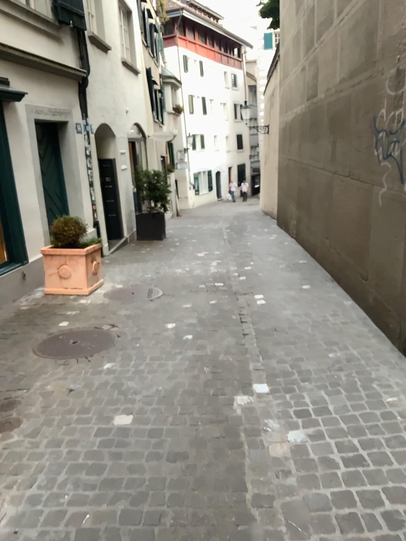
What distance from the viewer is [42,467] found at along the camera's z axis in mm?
2285

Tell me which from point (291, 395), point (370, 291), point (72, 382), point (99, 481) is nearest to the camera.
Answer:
point (99, 481)

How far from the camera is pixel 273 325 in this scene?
415cm

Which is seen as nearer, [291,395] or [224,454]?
[224,454]

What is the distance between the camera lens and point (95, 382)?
316cm

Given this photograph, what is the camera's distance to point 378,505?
1960mm

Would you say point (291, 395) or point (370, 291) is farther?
point (370, 291)

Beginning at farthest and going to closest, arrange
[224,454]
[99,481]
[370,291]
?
[370,291] → [224,454] → [99,481]

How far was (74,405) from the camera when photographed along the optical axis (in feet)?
9.37

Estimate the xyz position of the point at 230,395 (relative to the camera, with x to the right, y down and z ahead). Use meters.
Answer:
(0.17, 0.82, 2.94)

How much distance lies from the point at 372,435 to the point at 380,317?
1.55 meters

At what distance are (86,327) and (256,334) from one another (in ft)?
5.23

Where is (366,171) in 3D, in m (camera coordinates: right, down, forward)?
(1.50, -0.90, 4.20)

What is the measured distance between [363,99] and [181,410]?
3258 mm

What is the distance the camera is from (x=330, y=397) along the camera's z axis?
283 centimetres

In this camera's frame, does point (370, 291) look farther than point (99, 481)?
Yes

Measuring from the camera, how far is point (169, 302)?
4.97 meters

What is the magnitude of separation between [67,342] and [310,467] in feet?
7.98

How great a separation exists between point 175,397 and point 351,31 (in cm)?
396

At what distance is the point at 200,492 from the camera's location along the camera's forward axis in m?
2.08

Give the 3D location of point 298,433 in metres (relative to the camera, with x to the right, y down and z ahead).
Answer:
(0.52, 0.90, 2.49)

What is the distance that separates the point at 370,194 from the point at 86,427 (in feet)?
9.81

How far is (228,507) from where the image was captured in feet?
6.52
